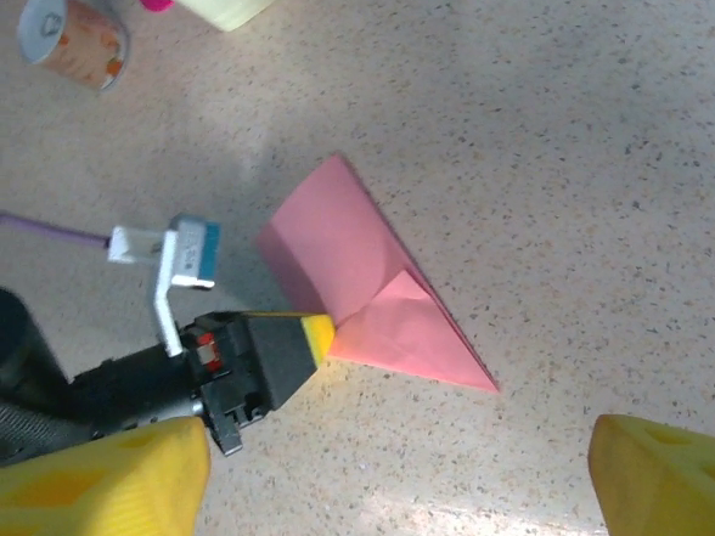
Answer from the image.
Is the paper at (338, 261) to the gripper's left or to its right? -> Left
Determine the axial distance between the fingertips and the paper. (in m) -> 0.237 metres
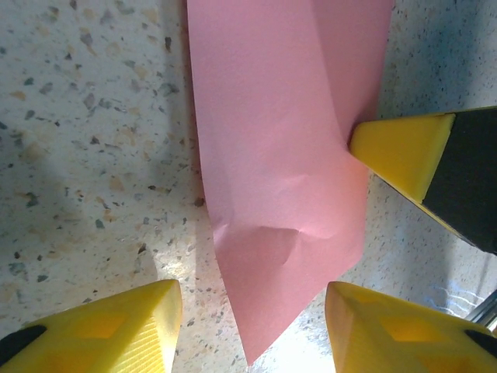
Is the pink paper sheet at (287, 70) to the gripper's left or to its right? -> Right
Determine the axial distance between the fingertips and the pink paper sheet. (in m) -> 0.048 metres
